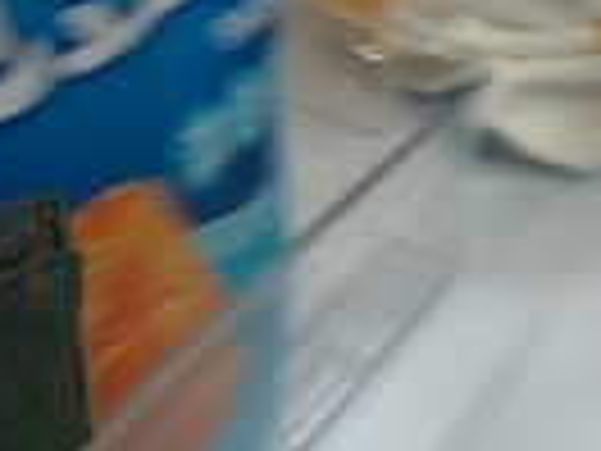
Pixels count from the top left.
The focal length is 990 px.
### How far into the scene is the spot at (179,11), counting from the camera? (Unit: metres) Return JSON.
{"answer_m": 0.191}

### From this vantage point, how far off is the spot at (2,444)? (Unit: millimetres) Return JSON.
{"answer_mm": 84}

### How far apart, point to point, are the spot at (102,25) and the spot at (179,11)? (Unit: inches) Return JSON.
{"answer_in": 0.8}

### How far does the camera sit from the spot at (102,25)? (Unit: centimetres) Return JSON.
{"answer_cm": 17.6}

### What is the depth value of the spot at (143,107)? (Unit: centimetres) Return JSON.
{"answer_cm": 18.6}

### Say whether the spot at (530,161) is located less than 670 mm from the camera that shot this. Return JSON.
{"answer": true}

